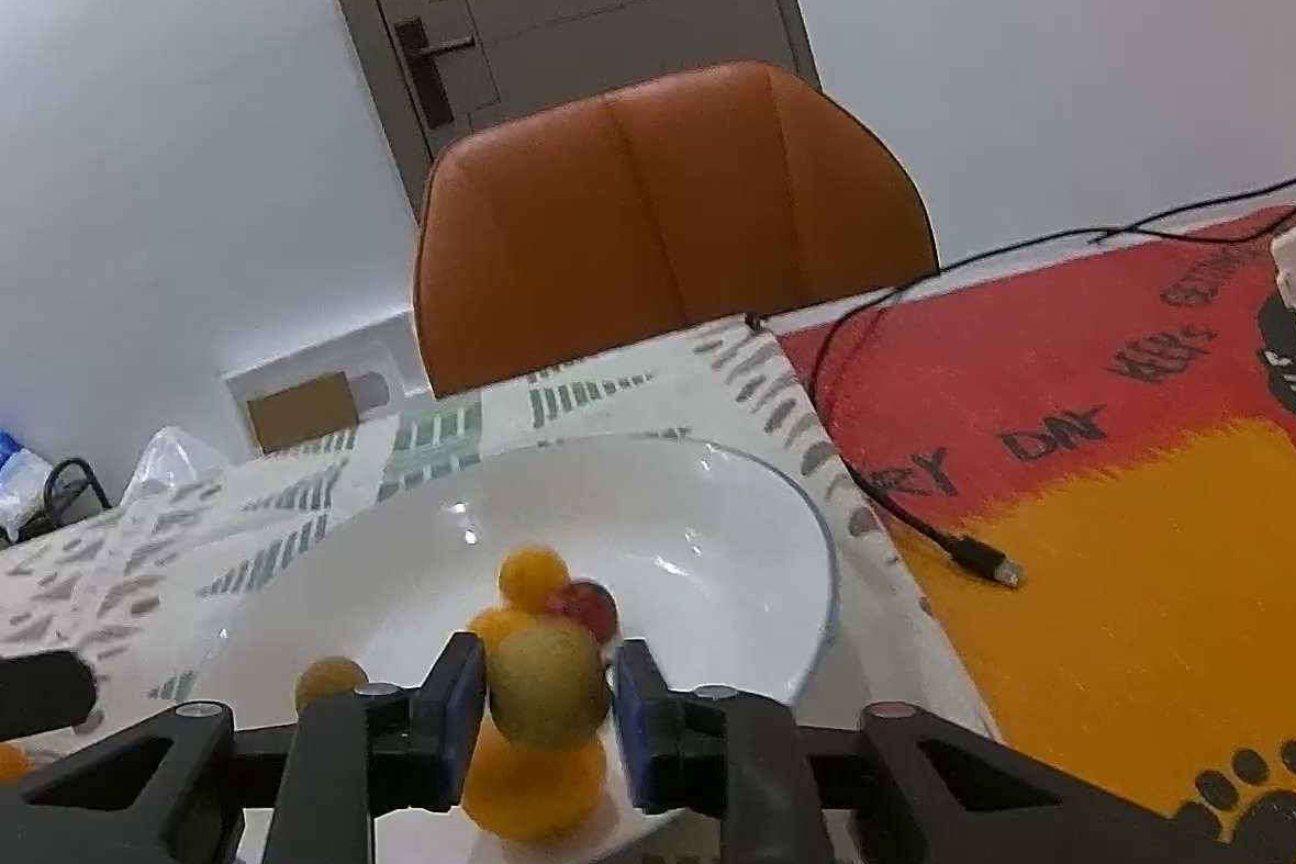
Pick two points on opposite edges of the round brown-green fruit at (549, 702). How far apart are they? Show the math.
Physical size ≈ 2.1 cm
Edges: (533, 622), (559, 748)
Apparent size = sqrt((559 - 533)^2 + (748 - 622)^2) = 129 px
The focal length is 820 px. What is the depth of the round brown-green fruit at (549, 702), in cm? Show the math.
Depth = focal length * physical size / apparent size = 820 * 2.1 / 129 = 13.3 cm
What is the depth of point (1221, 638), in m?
0.178
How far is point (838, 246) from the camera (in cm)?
70.9
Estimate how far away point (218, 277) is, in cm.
167.5
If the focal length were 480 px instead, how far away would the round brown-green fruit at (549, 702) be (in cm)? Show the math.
Depth = focal length * physical size / apparent size = 480 * 2.1 / 129 = 7.8 cm
